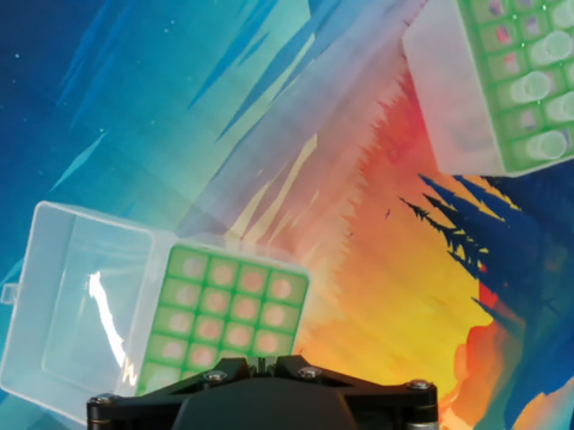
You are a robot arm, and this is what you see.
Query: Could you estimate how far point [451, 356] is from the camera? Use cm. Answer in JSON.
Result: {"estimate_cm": 46.3}
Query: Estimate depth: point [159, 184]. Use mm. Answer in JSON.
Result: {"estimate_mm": 443}
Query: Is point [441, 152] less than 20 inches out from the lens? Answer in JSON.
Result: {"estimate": true}
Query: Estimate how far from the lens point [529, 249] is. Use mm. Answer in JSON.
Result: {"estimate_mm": 462}
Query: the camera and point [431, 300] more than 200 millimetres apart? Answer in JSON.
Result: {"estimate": true}
